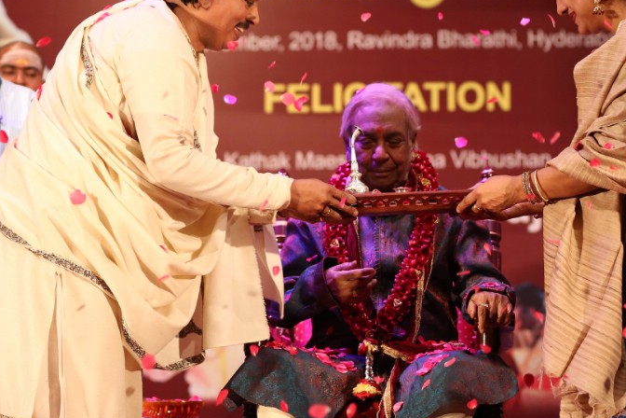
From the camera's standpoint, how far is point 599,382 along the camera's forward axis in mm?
3088

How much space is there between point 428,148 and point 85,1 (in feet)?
6.01

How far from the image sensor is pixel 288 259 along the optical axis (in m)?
4.22

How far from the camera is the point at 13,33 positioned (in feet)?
19.0

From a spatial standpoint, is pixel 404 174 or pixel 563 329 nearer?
pixel 563 329

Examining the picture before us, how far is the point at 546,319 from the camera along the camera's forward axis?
3.27 meters

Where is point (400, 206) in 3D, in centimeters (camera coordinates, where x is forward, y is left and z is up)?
(353, -26, 1)

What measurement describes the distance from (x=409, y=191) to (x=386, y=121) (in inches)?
18.7

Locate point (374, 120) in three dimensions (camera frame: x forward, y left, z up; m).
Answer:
(4.16, -0.22, 0.31)

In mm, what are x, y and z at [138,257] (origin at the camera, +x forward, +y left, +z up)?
(3241, 480, -135)

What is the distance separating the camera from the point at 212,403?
5.47 meters

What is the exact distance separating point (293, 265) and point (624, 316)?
137cm

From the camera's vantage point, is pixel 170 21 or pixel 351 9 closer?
pixel 170 21

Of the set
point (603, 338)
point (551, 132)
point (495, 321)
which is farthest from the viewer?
point (551, 132)

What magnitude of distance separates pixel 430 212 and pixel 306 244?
2.61ft

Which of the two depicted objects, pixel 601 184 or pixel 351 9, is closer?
pixel 601 184

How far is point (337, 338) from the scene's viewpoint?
407 centimetres

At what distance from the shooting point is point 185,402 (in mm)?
4294

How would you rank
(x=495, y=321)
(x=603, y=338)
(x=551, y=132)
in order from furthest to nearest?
(x=551, y=132), (x=495, y=321), (x=603, y=338)

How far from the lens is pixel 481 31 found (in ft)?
18.0

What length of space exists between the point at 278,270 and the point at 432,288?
72cm

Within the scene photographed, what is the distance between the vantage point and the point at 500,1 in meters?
5.49

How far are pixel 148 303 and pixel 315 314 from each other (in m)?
0.97
